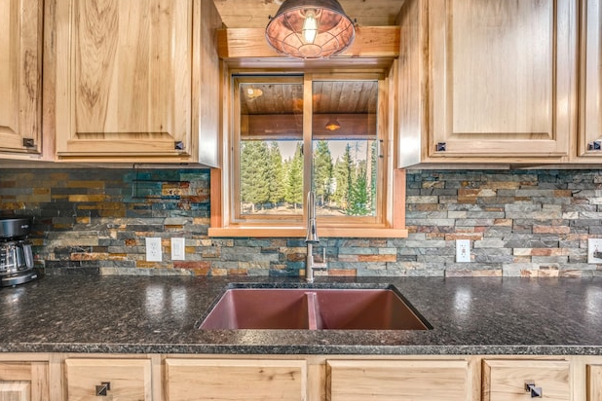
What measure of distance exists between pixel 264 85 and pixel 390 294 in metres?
1.25

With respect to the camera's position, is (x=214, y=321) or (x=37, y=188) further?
(x=37, y=188)

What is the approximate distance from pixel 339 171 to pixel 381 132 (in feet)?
0.99

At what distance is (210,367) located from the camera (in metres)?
0.88

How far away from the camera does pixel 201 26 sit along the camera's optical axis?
1211mm

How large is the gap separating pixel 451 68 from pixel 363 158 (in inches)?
24.4

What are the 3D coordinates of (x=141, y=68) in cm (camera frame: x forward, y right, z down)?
(118, -61, -51)

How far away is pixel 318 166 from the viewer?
1.68 meters

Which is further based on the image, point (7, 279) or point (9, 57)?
point (7, 279)

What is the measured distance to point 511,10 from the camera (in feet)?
3.87

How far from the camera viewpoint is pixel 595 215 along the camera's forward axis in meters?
1.51

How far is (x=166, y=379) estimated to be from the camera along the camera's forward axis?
2.93 ft

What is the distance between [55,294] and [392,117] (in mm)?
1718

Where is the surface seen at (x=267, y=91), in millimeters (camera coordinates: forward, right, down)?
(1699, -184, -603)

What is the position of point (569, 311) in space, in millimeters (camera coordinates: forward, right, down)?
(1104, 954, 396)

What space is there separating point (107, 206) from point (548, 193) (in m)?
2.19

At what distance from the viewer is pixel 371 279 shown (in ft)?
4.88

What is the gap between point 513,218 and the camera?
1.52m

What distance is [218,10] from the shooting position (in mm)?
1572

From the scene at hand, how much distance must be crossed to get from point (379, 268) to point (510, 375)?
71cm

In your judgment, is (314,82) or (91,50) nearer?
(91,50)
